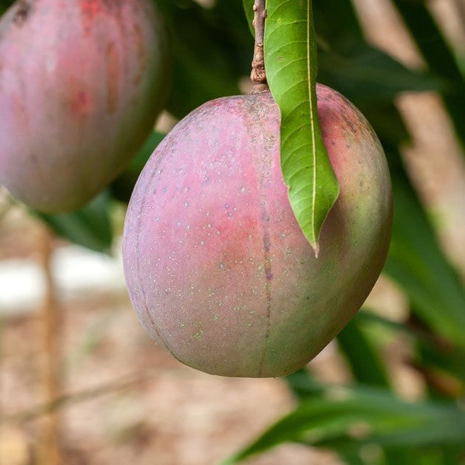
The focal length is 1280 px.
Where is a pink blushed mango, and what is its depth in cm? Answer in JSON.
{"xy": [251, 239], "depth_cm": 44.4}
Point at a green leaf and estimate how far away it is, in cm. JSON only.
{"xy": [373, 75], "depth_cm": 74.1}
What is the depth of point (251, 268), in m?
0.445
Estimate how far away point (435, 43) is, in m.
0.856
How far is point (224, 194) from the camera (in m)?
0.447
